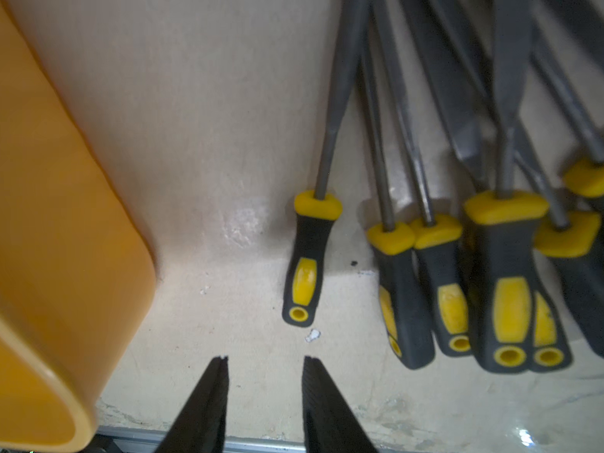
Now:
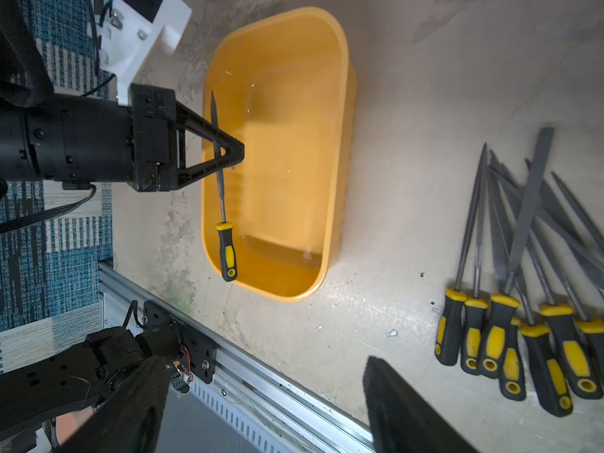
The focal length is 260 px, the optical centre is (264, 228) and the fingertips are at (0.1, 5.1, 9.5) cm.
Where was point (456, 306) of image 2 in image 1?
[402, 262]
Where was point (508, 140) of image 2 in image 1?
out of view
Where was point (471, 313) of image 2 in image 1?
[432, 259]
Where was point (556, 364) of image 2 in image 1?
out of view
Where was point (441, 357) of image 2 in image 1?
[406, 360]
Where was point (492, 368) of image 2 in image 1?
[516, 360]
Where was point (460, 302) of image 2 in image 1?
[407, 251]
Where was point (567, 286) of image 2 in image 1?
out of view
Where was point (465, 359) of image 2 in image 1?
[445, 340]
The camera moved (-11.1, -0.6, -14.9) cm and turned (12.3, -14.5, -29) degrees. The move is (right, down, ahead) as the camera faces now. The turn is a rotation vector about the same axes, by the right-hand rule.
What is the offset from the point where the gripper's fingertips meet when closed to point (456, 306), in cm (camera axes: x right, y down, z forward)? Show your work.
In image 1: (402, 262)
Lens distortion: small
Corrected for the turn = (402, 262) rotated by (-12.3, 14.5, 29) degrees = (455, 434)
Parallax in y = 434 - 306 = 128 px
Pixels from centre = 434 - 228 = 206 px
Depth = (focal length × move down - pixels from centre × move ahead) / parallax = (260 × (-0.6) - 206 × (-14.9)) / 128 = (-156 - (-3069.4)) / 128 = 2913.4 / 128 = 22.8 cm
Right of the camera ≈ 16.9 cm
Down from the camera ≈ 6.4 cm
Offset = (right, down, depth) - fingertips = (16.9, 6.4, 22.8) - (0.1, 5.1, 9.5) = (16.8, 1.3, 13.3) cm
Is that point where the fingertips would close? no
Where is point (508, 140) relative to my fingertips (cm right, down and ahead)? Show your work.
In image 1: out of view, so can't triangulate
Depth ≈ 20.3 cm
Right of the camera ≈ 19.1 cm
Down from the camera ≈ -6.4 cm
Offset = (right, down, depth) - fingertips = (19.1, -6.4, 20.3) - (0.1, 5.1, 9.5) = (19.0, -11.5, 10.8) cm
Is that point where the fingertips would close? no
